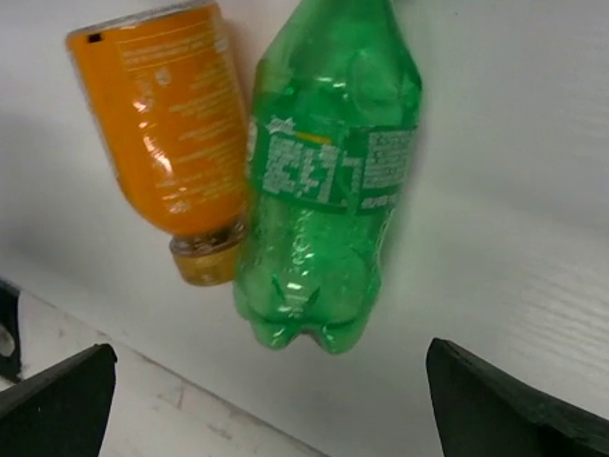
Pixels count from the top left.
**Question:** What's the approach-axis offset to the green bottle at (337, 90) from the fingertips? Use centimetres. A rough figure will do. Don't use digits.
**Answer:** nine centimetres

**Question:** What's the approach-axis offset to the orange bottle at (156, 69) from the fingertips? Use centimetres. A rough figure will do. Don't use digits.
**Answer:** eleven centimetres

